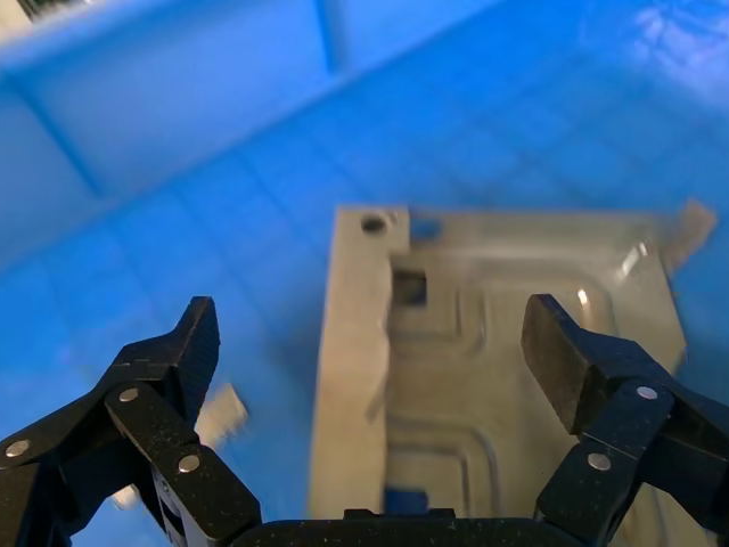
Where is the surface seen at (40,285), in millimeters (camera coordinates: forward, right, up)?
(258, -177, -7)

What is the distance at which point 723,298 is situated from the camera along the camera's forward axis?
21.7 centimetres

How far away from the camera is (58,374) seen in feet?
0.730

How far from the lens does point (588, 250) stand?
226 mm

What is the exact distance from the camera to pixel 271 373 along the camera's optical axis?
214 millimetres

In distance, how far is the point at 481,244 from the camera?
227mm

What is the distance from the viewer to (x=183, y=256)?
10.22 inches

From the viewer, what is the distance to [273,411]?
20.3 cm

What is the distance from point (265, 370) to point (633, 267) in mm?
167

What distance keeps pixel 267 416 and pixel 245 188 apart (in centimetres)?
14.2

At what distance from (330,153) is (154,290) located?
12.9 cm

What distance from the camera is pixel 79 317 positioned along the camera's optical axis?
0.795 ft

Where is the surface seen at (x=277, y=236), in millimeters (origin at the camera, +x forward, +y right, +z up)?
(262, -47, 20)

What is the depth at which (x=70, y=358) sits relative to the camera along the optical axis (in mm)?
227

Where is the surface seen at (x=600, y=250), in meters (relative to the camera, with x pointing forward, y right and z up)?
(0.225, 0.104, 0.010)

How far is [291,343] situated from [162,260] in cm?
9.3

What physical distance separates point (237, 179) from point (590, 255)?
7.67 inches
